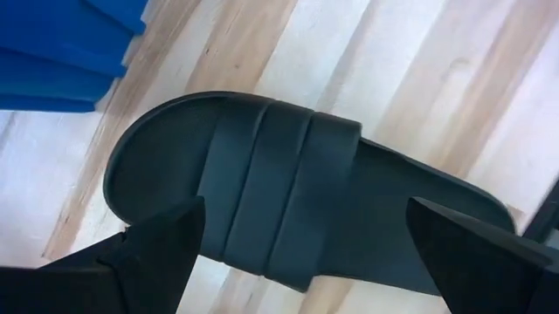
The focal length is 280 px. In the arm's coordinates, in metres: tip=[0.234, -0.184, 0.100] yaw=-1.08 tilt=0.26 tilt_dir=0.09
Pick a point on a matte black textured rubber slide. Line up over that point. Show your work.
Matte black textured rubber slide: pixel (306, 187)
Where the gripper would land: (293, 187)
Offset right in the picture ~ 0.007 m
Offset up in the picture ~ 0.000 m
Picture right, in the arm's axes = (cos(yaw), sin(yaw)) = (cos(-1.08), sin(-1.08)) = (0.471, -0.882)
Picture up, in the arm's axes = (-sin(yaw), cos(yaw)) = (0.882, 0.471)
Move = offset right * picture right + offset up * picture up = 0.007 * (0.471, -0.882) + 0.000 * (0.882, 0.471) = (0.003, -0.006) m
New position = tip + move = (0.234, -0.184) + (0.003, -0.006) = (0.237, -0.190) m
Distance to move = sqrt(0.003**2 + (-0.006)**2) = 0.007 m
Already lined up (within 0.02 m)? 0.007 < 0.02, so yes
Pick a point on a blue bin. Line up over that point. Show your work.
Blue bin: pixel (65, 36)
Where the gripper would land: (293, 187)
Offset right in the picture ~ -0.111 m
Offset up in the picture ~ 0.076 m
Picture right, in the arm's axes = (cos(yaw), sin(yaw)) = (cos(-1.08), sin(-1.08)) = (0.471, -0.882)
Picture up, in the arm's axes = (-sin(yaw), cos(yaw)) = (0.882, 0.471)
Move = offset right * picture right + offset up * picture up = -0.111 * (0.471, -0.882) + 0.076 * (0.882, 0.471) = (0.015, 0.134) m
New position = tip + move = (0.234, -0.184) + (0.015, 0.134) = (0.249, -0.050) m
Distance to move = sqrt(0.015**2 + 0.134**2) = 0.135 m
Already lined up (within 0.02 m)? 0.135 >= 0.02, so no
